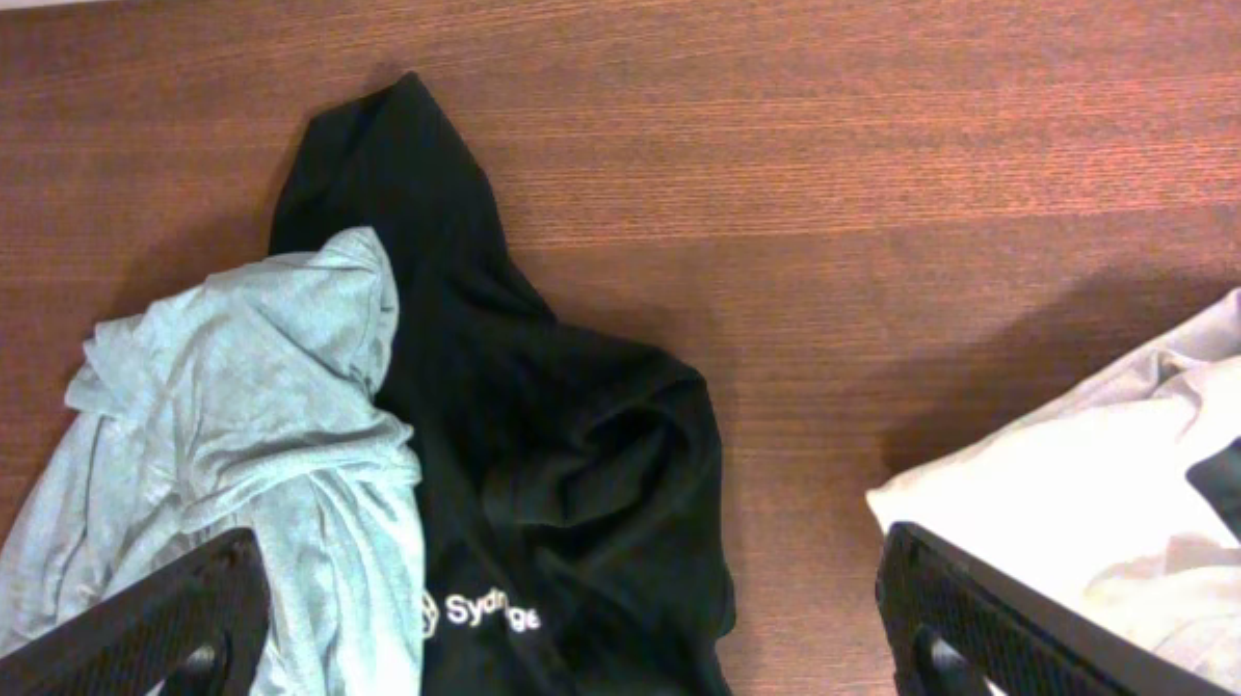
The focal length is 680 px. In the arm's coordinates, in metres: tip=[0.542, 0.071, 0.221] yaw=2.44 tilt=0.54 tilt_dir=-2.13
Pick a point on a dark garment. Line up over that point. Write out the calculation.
Dark garment: pixel (560, 414)
Spot straight below the gripper: (612, 440)
Error right in the picture ≈ -0.023 m
Error up in the picture ≈ 0.010 m
Picture right, in the arm's axes = (cos(yaw), sin(yaw)) = (cos(2.44), sin(2.44)) = (-0.764, 0.645)
Picture up, in the arm's axes = (-sin(yaw), cos(yaw)) = (-0.645, -0.764)
Move = error right · picture right + error up · picture up = -0.023 · (-0.764, 0.645) + 0.010 · (-0.645, -0.764) = (0.011, -0.022) m
Goal = tip + move = (0.542, 0.071) + (0.011, -0.022) = (0.553, 0.049) m
Length of the move = √(0.011² + (-0.022)²) = 0.025 m
Already lined up (within 0.02 m)? 0.025 ≥ 0.02, so no
